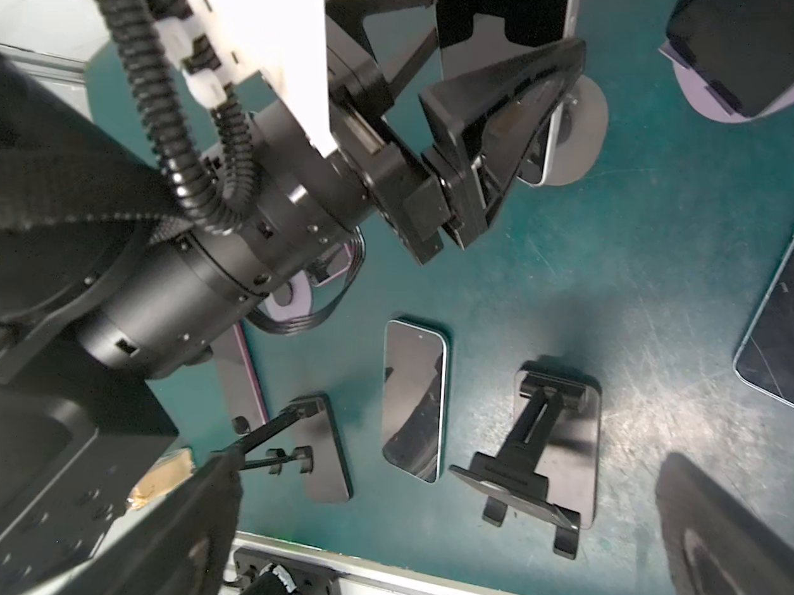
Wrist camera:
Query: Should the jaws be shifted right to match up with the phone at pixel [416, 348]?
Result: no
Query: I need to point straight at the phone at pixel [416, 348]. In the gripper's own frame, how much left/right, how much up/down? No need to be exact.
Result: left 3 centimeters, down 19 centimeters
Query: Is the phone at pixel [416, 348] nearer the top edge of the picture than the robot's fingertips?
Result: yes
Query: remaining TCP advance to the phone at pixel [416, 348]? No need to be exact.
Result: approx. 27 centimeters
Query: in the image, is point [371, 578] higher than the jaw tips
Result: no
